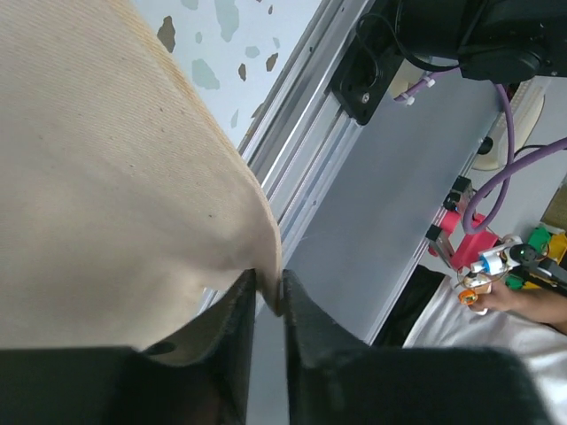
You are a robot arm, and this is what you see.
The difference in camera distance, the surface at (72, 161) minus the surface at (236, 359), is 5.8 centimeters.
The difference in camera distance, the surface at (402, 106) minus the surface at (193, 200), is 24.5 centimeters.
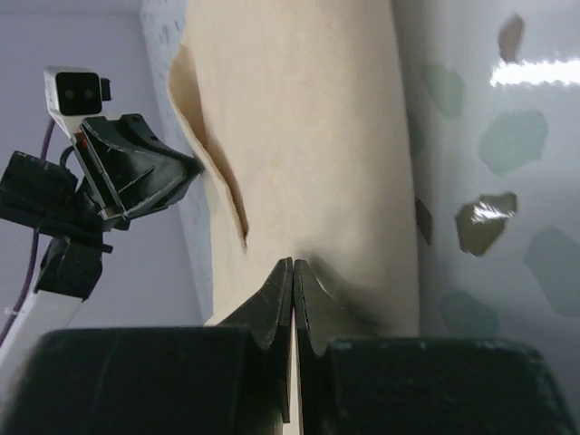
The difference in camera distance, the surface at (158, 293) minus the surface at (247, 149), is 65.6 centimeters.
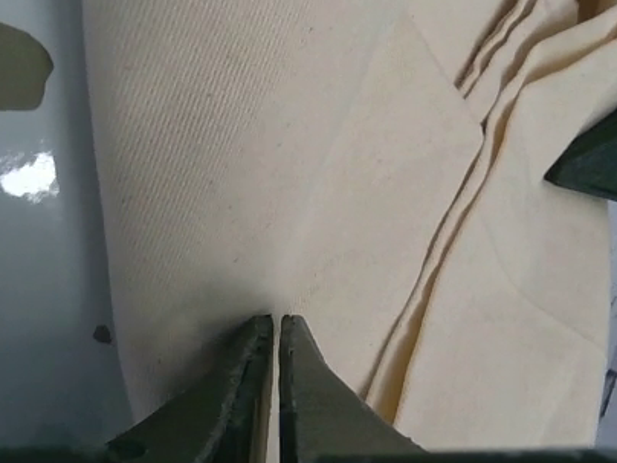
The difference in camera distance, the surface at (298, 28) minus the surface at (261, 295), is -2.4 centimeters.
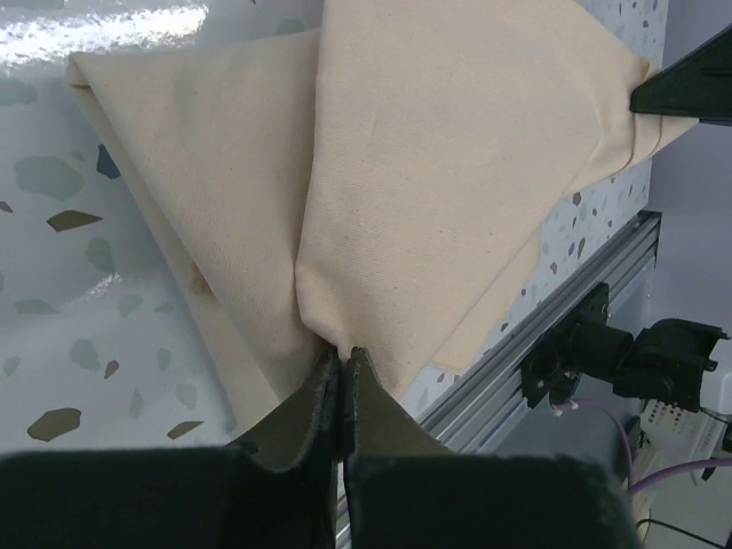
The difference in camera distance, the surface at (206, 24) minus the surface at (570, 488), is 16.2 centimeters.
